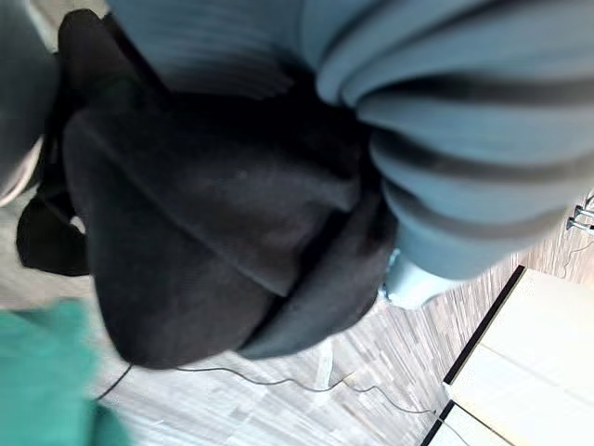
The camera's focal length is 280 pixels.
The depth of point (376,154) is 8.0cm.
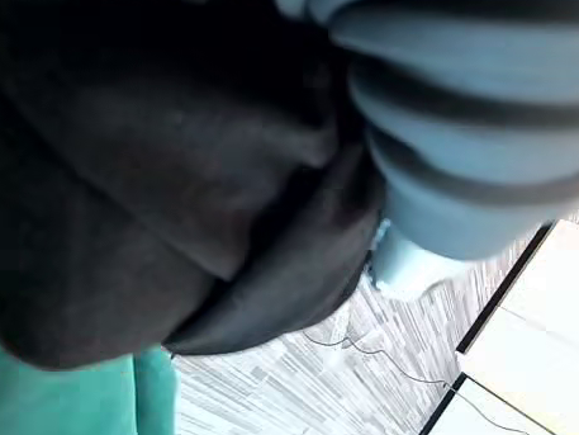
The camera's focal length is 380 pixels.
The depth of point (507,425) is 232.1cm.
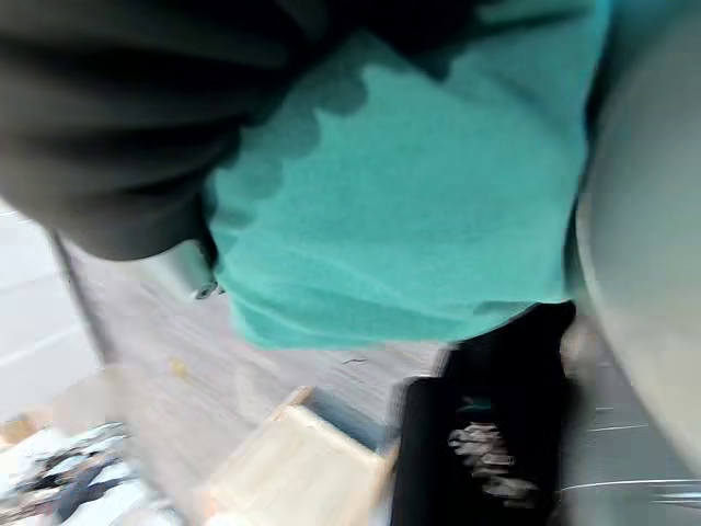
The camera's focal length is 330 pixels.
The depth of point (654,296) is 11.5cm.
